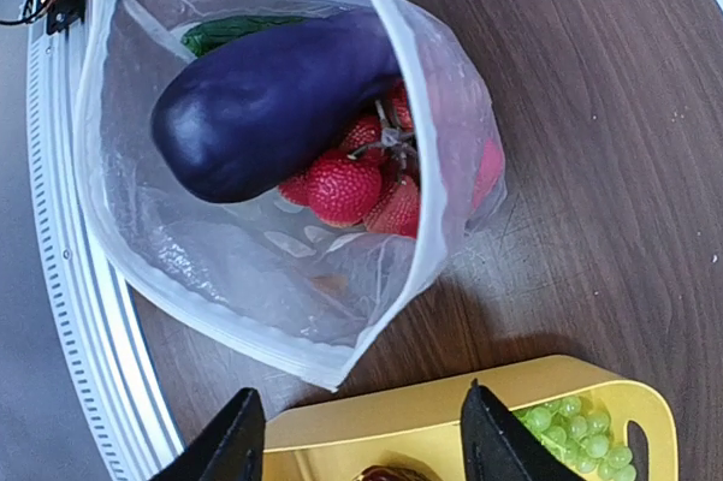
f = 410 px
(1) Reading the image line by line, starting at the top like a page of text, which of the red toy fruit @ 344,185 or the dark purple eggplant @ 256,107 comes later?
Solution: The red toy fruit.
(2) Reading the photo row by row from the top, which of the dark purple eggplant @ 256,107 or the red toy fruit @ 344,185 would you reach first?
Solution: The dark purple eggplant.
